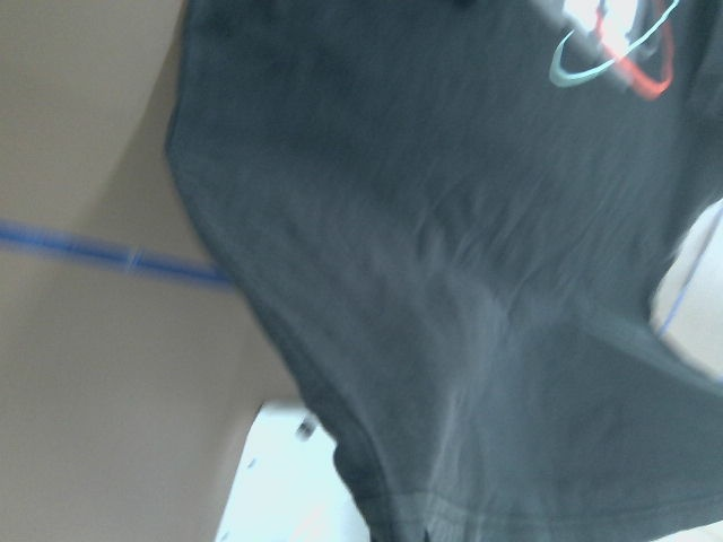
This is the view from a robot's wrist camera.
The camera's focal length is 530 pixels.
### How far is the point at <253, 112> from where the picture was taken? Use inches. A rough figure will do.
11 inches.

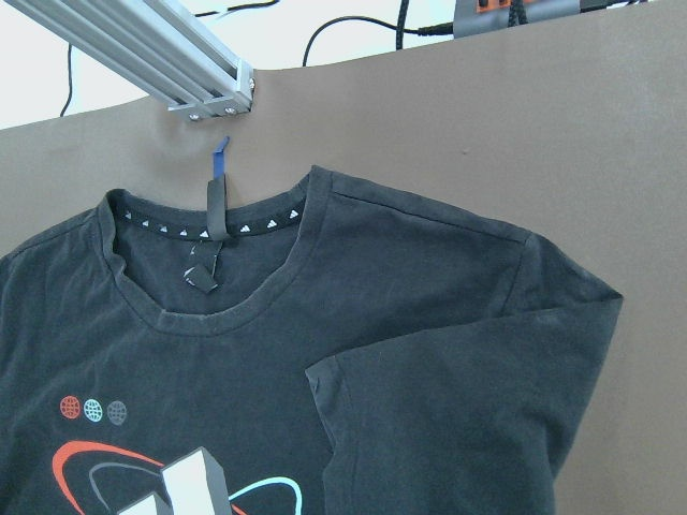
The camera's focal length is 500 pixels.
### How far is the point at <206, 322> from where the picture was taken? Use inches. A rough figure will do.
14 inches.

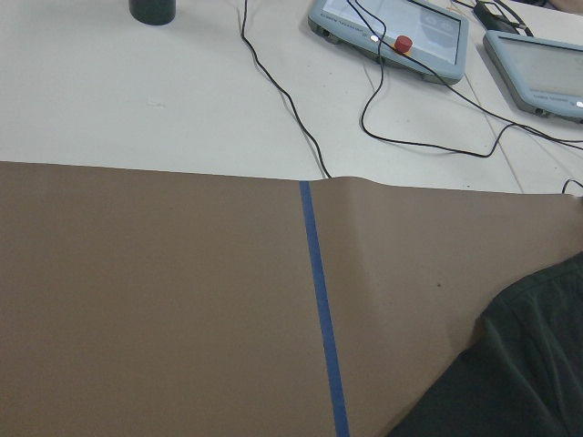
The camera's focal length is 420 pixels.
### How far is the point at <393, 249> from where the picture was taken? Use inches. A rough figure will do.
16 inches.

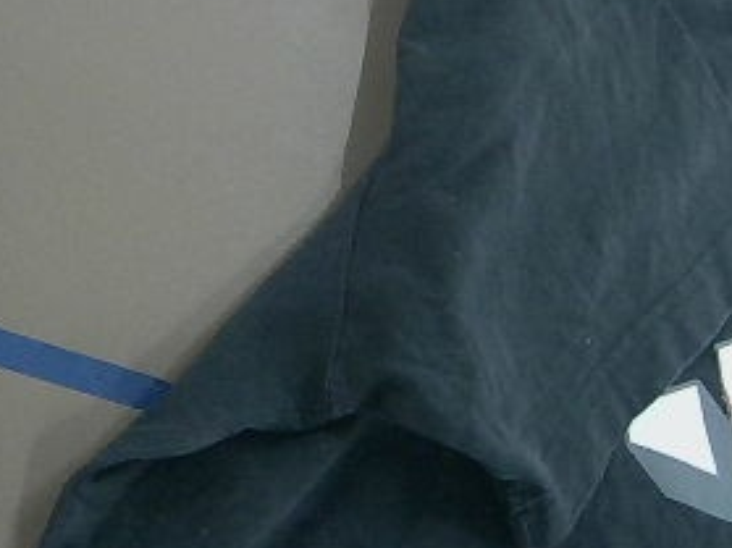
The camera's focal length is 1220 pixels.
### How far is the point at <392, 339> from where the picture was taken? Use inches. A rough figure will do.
14 inches.

